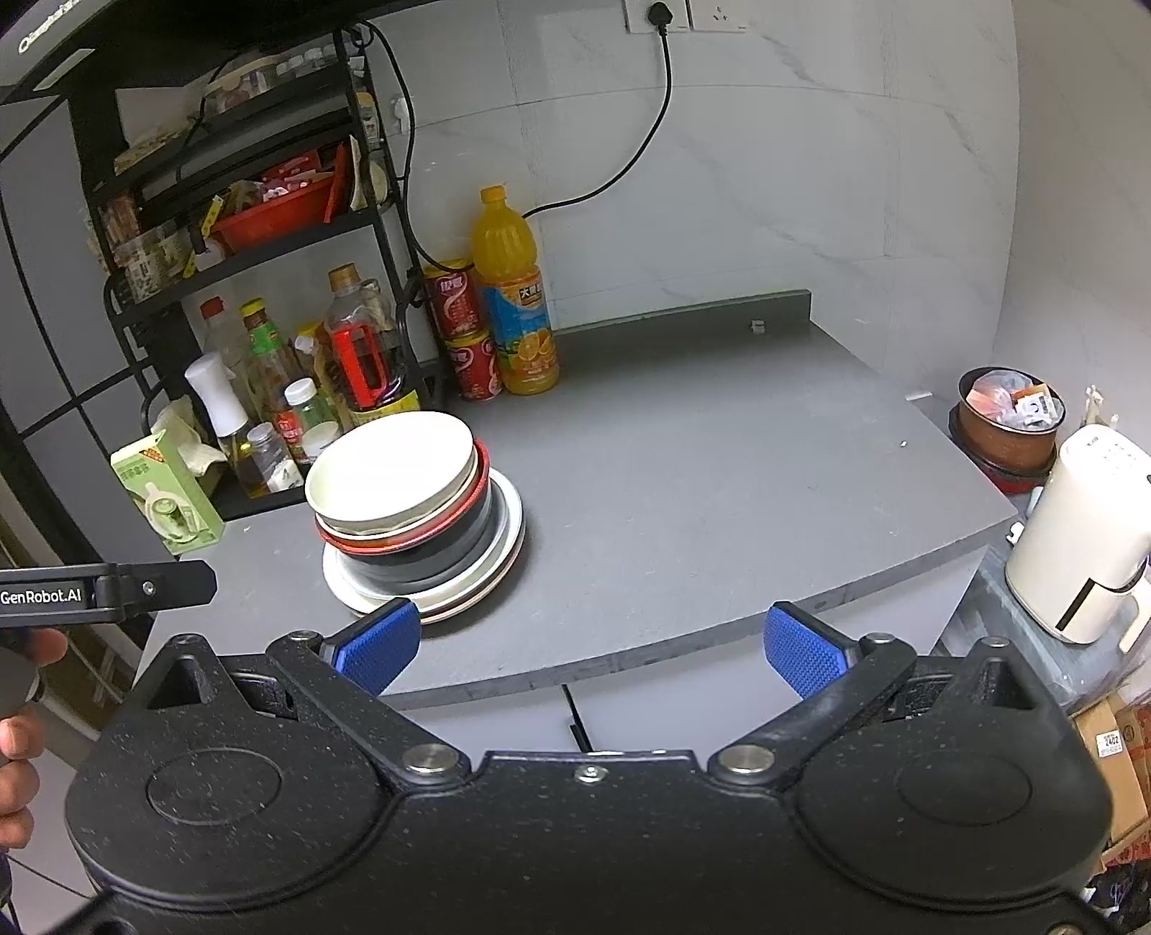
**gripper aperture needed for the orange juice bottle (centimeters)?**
Roughly 7.6 centimeters.

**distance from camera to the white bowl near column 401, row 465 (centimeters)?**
Roughly 43.3 centimeters.

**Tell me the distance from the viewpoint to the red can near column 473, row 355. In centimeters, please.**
Roughly 69.2 centimeters.

